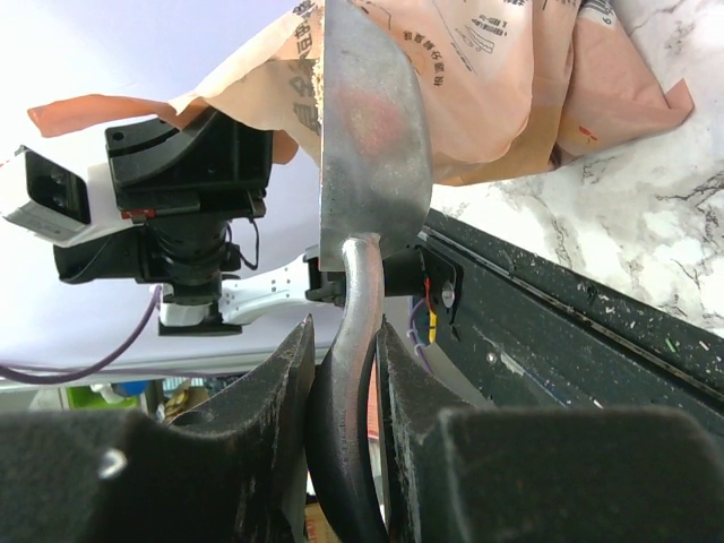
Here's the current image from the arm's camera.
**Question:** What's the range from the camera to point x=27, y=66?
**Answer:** Maybe 65.7 cm.

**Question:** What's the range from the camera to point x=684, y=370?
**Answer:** Maybe 24.7 cm.

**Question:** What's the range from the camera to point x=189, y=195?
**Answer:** Maybe 30.0 cm.

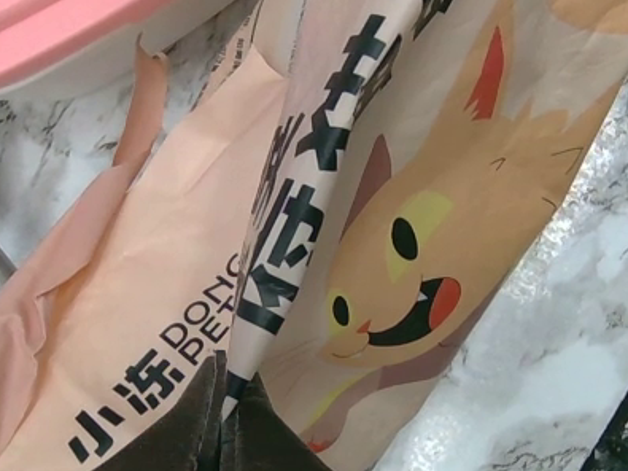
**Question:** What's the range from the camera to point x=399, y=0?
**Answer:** Maybe 10.3 cm.

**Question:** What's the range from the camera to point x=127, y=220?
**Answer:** Maybe 23.2 cm.

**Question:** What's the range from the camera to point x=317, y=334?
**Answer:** Maybe 14.9 cm.

